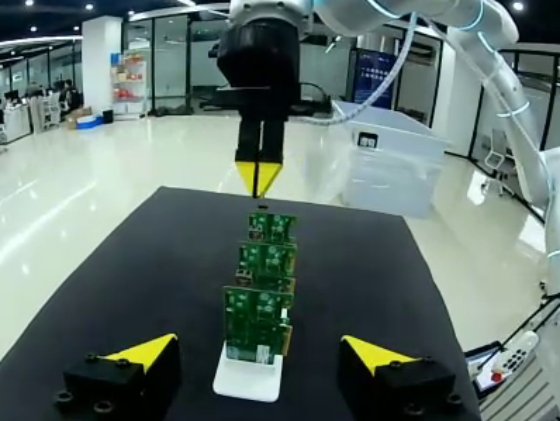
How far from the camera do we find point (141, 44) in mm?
4951

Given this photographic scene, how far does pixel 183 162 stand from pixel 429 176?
2641mm

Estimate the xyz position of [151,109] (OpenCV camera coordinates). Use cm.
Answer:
(-258.7, -210.4, 539.0)

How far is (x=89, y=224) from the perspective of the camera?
199.9cm

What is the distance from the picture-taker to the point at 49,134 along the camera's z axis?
4.68 meters

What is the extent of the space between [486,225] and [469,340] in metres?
1.81

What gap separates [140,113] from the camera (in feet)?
16.53

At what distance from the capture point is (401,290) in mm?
504

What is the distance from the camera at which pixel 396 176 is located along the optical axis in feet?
7.66

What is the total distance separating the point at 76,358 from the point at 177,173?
286.6cm

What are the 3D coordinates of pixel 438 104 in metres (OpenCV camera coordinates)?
(3.025, -2.053, 4.837)

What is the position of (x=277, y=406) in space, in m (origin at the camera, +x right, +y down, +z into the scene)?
(0.000, 0.229, 0.294)

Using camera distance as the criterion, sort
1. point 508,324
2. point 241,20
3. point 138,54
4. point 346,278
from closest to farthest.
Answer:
point 241,20 → point 346,278 → point 508,324 → point 138,54

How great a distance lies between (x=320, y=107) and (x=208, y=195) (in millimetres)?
570

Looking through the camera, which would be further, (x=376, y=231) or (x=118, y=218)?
(x=118, y=218)

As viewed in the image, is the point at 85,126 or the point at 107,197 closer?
the point at 107,197

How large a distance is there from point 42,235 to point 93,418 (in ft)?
8.21

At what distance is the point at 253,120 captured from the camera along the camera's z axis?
296 mm

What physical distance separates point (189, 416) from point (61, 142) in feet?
18.14

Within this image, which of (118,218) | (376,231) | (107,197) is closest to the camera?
(376,231)

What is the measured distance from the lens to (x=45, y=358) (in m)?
0.28

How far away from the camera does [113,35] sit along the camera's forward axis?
4578mm

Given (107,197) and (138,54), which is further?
(138,54)
